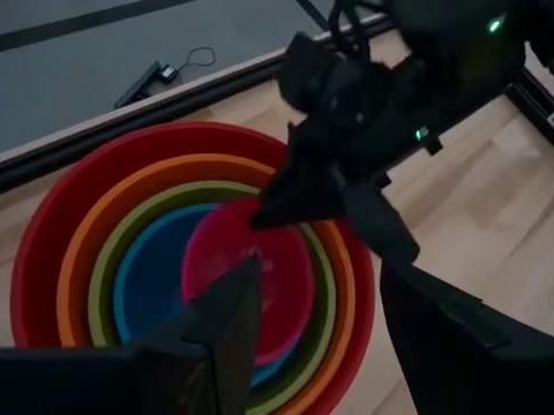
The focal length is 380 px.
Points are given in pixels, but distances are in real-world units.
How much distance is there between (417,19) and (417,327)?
0.484ft

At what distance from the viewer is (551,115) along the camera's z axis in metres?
0.640

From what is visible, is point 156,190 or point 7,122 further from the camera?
point 7,122

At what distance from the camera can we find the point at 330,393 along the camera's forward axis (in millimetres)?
273

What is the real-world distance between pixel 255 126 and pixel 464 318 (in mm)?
438

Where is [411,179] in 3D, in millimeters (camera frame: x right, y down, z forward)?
(189, -40, 518)

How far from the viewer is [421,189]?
0.516 metres

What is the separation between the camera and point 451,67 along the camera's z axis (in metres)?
0.187

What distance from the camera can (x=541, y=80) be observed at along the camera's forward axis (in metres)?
0.696

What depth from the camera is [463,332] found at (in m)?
0.063

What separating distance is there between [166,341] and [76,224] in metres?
0.274

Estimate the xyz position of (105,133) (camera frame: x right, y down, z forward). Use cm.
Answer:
(-18.5, -8.1, 41.3)

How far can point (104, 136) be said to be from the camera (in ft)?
1.342

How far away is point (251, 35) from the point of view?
6.051 feet

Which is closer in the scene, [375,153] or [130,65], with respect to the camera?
[375,153]

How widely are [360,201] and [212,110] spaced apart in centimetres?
31.8
